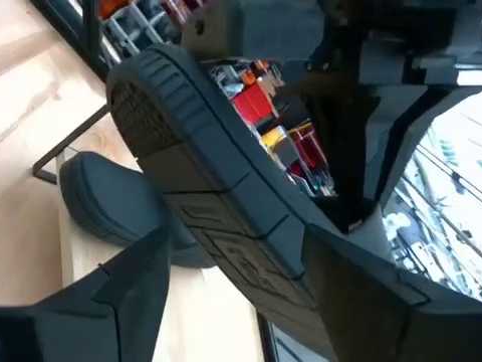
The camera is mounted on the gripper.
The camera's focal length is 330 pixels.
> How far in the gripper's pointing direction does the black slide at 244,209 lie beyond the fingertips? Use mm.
~19 mm
